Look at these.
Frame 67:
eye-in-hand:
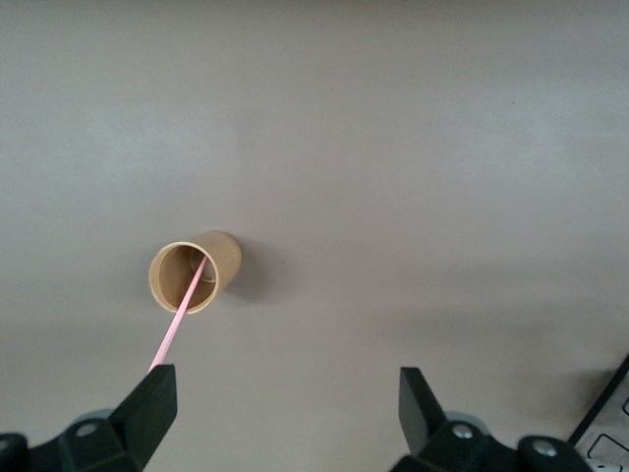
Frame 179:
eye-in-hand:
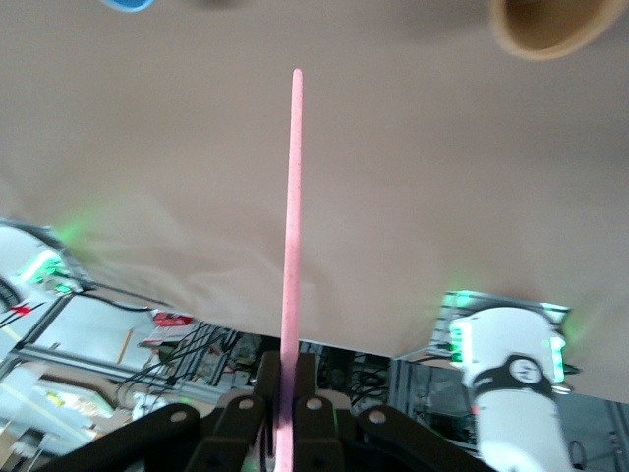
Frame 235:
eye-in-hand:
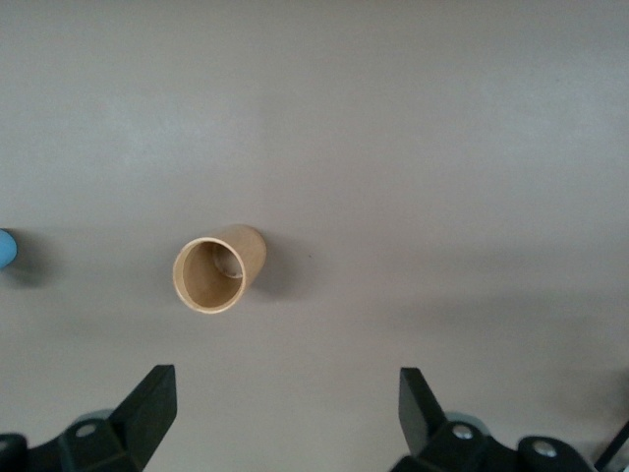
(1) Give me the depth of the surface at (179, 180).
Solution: around 50.3 centimeters
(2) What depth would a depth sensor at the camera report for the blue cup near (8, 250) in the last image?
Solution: around 50.8 centimeters
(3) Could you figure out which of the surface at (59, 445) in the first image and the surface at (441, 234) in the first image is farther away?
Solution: the surface at (441, 234) in the first image
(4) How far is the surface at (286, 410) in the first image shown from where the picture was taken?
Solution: around 57.4 centimeters
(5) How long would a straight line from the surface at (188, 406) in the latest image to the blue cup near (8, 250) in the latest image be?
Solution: around 33.0 centimeters
